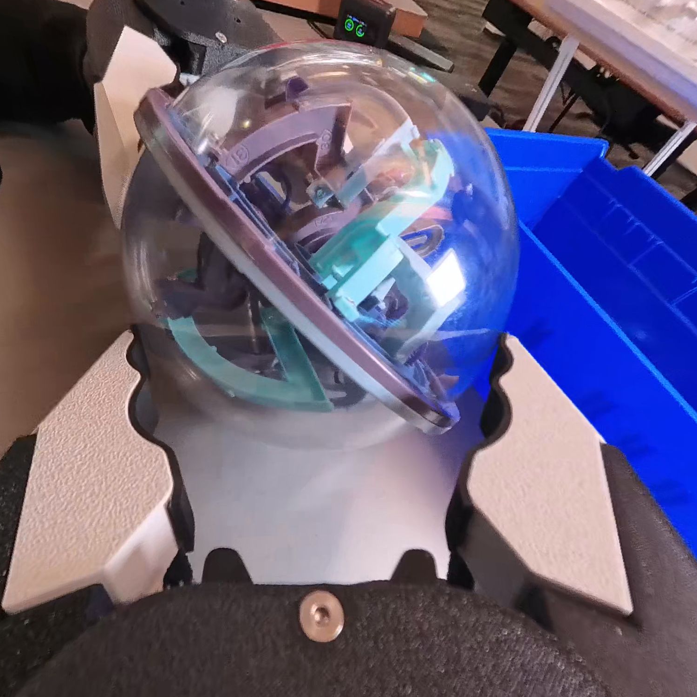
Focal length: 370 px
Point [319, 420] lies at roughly 11.8 centimetres from the camera.
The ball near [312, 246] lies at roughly 10.2 centimetres from the camera.
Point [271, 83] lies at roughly 11.1 centimetres from the camera.
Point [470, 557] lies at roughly 7.4 centimetres from the camera.
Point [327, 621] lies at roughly 5.2 centimetres from the camera.
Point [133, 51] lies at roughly 16.5 centimetres from the camera.
